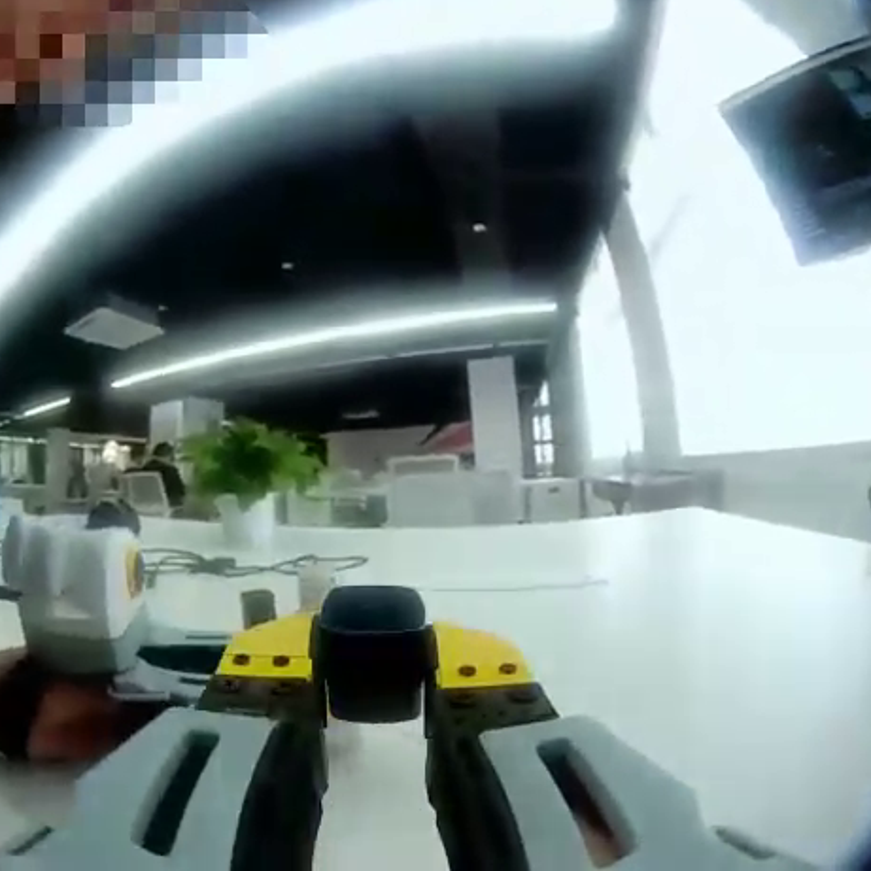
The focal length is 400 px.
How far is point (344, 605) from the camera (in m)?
0.103
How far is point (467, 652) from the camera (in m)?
0.086
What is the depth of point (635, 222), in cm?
195.4
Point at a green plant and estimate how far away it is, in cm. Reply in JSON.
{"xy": [244, 460], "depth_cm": 88.0}
